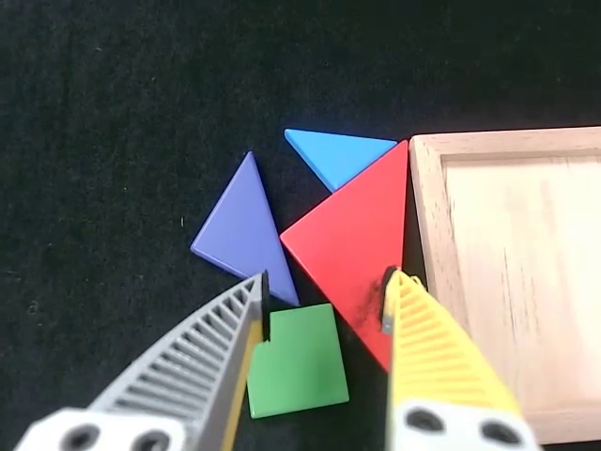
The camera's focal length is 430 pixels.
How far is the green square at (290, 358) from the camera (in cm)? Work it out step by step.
True size ≈ 3.4 cm
Edges: (282, 310), (300, 409)
Apparent size = √((300 - 282)² + (409 - 310)²) = 101 px
Distance = focal length × true size / apparent size = 430 × 3.4 / 101 = 14.5 cm
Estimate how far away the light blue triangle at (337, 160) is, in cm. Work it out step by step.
True size ≈ 2.5 cm
Edges: (334, 191), (341, 134)
Apparent size = √((341 - 334)² + (191 - 134)²) = 57 px
Distance = focal length × true size / apparent size = 430 × 2.5 / 57 = 18.9 cm
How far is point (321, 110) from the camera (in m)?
0.189
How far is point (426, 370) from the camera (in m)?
0.091
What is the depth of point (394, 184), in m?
0.173
